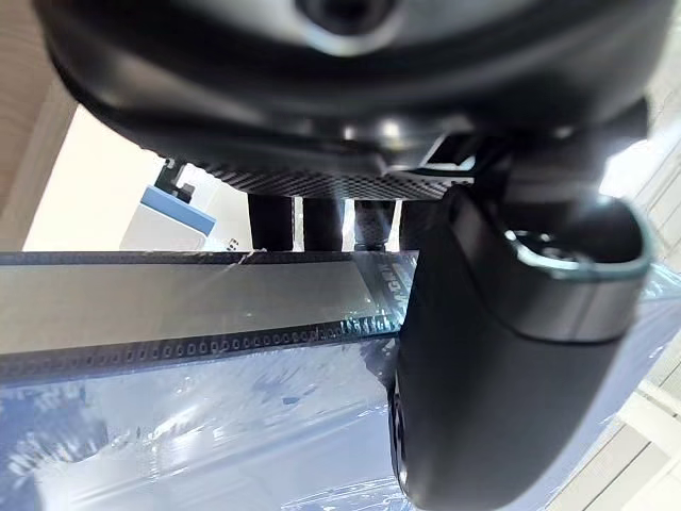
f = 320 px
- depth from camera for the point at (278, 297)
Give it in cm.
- 8.2cm.
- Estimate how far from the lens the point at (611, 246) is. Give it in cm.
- 4.8cm.
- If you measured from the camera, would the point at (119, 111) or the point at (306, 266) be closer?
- The point at (119, 111).
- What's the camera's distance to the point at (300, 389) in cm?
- 7.9cm.
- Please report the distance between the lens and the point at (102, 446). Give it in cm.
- 7.2cm.
